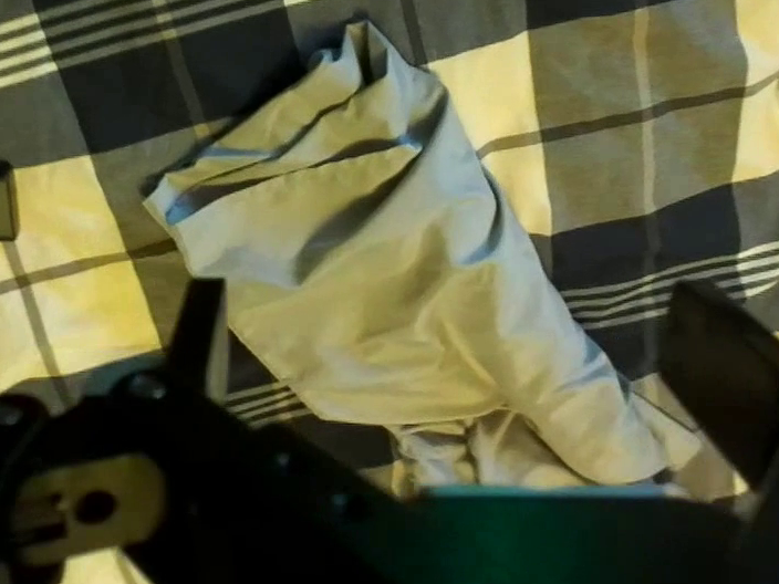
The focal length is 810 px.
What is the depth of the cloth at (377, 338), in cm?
57.3
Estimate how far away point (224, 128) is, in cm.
55.1
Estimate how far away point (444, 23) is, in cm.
54.3
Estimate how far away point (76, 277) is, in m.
0.580
